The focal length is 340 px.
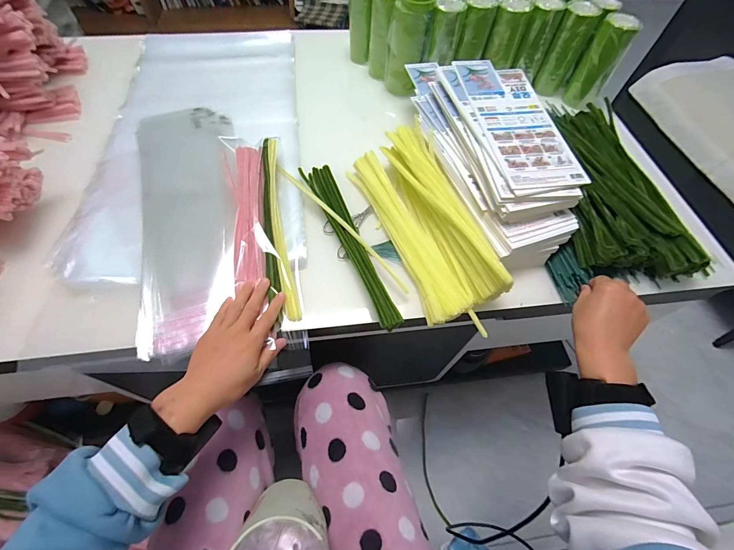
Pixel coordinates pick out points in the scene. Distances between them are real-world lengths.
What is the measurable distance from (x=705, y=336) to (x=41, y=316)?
1.615 metres

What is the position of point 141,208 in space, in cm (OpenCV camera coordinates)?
(-33.5, -9.8, 50.5)

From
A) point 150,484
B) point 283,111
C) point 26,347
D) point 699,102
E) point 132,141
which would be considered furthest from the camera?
point 699,102

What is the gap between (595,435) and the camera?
314 mm

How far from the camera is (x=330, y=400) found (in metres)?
0.476

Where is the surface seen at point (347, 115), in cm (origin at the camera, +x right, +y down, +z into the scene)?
(-3.9, -31.2, 67.3)

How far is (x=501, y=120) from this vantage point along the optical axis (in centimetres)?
50.9

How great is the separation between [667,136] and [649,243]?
0.991 meters

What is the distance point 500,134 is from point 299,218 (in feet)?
1.033

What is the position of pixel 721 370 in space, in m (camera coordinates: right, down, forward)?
(1.085, 0.293, 1.066)

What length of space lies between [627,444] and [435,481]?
639 millimetres

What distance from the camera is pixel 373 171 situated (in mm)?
552

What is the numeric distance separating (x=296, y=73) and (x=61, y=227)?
525 millimetres

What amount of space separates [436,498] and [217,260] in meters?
0.742

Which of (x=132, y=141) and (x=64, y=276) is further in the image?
(x=132, y=141)

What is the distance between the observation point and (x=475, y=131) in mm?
503

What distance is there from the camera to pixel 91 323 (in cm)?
42.5

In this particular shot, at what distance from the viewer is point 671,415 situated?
906mm

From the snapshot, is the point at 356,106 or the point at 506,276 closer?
the point at 506,276

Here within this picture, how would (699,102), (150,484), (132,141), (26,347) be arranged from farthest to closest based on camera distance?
(699,102)
(132,141)
(26,347)
(150,484)

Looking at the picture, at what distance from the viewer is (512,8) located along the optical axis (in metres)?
0.624

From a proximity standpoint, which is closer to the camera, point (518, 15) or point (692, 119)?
point (518, 15)

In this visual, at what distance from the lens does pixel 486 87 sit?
549 millimetres
